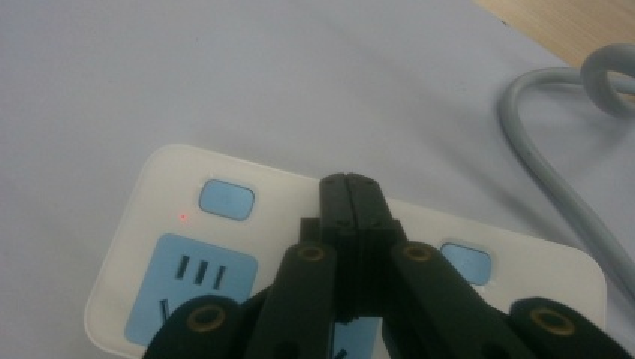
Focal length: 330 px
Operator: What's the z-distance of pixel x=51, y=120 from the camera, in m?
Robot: 0.146m
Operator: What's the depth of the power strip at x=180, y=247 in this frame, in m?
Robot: 0.107m
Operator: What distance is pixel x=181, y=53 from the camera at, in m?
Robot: 0.157m
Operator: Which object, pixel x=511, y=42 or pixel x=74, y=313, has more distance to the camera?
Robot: pixel x=511, y=42
